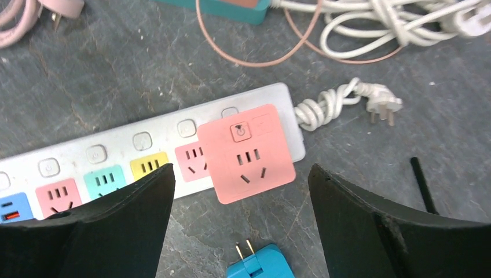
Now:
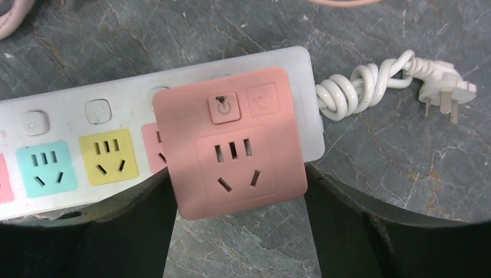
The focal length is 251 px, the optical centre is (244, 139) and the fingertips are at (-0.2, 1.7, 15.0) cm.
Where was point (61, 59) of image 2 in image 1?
[47, 69]
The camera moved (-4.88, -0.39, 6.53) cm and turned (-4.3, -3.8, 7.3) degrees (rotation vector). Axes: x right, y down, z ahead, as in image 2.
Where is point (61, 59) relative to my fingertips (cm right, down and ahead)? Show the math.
Same point in image 1: (47, 69)
Lens distortion: small
Corrected for the turn = (47, 69) rotated by (4.3, 3.8, -7.3) degrees = (61, 76)
Shift in y = 76 − 59 = 17 px
Pixels from centre = 76 − 139 = -63 px
Depth = (focal length × move down − pixels from centre × move ahead) / shift = (251 × (-0.39) − (-63) × 6.53) / 17 = (-97.89 − (-411.39)) / 17 = 313.5 / 17 = 18.4 cm
Right of the camera ≈ -13.6 cm
Down from the camera ≈ -5.9 cm
Offset = (right, down, depth) − fingertips = (-13.6, -5.9, 18.4) − (-0.2, 1.7, 15.0) = (-13.4, -7.6, 3.4) cm
Would the fingertips close on that exact spot? no
